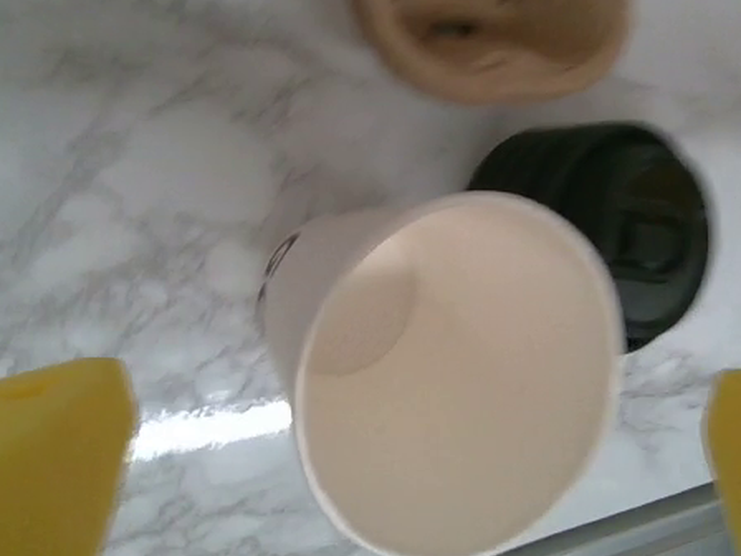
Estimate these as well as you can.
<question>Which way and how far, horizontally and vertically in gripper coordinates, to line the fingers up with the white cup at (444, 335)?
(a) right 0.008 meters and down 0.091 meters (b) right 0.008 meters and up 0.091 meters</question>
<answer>a</answer>
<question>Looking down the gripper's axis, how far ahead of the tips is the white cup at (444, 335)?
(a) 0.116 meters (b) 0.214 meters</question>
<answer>a</answer>
